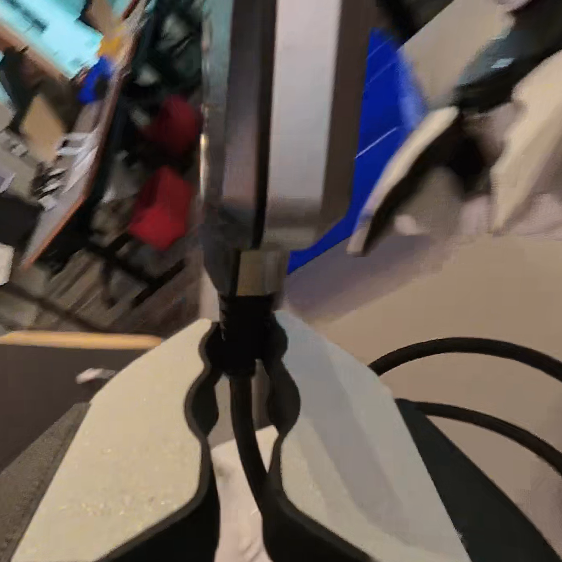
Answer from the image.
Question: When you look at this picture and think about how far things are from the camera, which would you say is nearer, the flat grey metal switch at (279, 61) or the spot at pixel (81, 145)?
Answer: It looks like the flat grey metal switch at (279, 61) is nearer.

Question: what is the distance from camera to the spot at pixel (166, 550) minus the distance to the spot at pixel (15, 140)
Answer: -3318 mm, approximately.

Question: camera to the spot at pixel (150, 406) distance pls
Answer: Somewhere near 86 mm.

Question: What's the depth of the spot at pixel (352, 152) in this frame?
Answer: It's 82 mm away.

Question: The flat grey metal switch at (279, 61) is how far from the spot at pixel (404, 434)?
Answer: They're about 67 mm apart.

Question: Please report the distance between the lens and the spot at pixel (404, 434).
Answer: The spot at pixel (404, 434) sits about 83 mm away.

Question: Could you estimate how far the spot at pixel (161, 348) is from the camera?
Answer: Depth: 106 mm.

